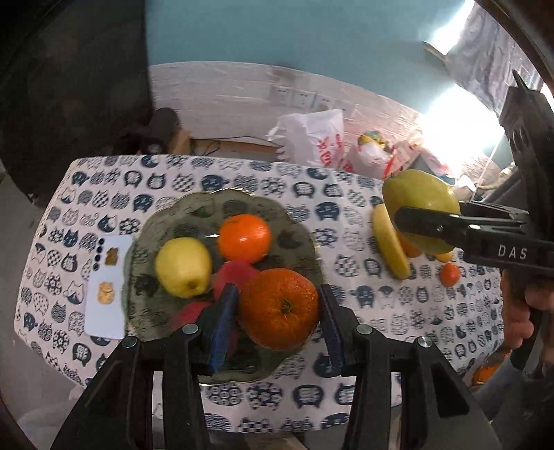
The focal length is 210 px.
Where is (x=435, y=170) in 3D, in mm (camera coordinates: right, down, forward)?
(673, -265, 677)

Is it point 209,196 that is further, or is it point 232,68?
point 232,68

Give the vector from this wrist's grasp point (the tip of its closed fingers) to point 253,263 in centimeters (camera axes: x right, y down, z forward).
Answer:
(-3.0, 0.6, 15.7)

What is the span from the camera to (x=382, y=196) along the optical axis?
1.240ft

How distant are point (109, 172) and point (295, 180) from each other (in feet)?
1.176

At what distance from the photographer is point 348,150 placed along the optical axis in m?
0.796

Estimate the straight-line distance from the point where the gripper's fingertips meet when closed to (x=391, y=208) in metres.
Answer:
0.112

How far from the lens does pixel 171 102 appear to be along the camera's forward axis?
0.690m

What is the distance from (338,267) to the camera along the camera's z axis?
280mm

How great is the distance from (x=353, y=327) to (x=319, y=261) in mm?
170

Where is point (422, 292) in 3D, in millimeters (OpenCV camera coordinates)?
(266, 106, 307)

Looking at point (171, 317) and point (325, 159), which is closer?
point (171, 317)

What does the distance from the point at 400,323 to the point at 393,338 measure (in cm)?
3.1

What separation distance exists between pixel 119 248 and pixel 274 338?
0.951ft

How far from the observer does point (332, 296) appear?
0.329ft

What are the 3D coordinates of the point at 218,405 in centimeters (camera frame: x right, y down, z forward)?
(-6.5, 19.4, 17.5)

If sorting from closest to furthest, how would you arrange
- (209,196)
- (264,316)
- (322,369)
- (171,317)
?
(264,316), (322,369), (171,317), (209,196)

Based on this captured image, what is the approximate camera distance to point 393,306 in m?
0.279

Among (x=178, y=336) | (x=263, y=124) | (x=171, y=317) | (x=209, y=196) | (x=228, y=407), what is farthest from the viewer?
(x=263, y=124)

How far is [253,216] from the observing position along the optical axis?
269 millimetres

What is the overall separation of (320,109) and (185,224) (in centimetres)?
72.6

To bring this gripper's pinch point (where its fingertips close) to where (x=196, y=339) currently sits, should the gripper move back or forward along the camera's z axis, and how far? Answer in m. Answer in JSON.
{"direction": "back", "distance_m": 0.062}

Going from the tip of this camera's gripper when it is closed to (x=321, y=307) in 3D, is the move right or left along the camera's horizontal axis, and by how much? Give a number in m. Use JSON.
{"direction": "right", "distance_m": 0.023}

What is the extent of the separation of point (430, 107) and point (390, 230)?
31.79 inches

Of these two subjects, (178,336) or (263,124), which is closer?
(178,336)

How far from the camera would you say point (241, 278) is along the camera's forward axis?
0.208 meters

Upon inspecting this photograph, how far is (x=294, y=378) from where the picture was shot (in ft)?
0.689
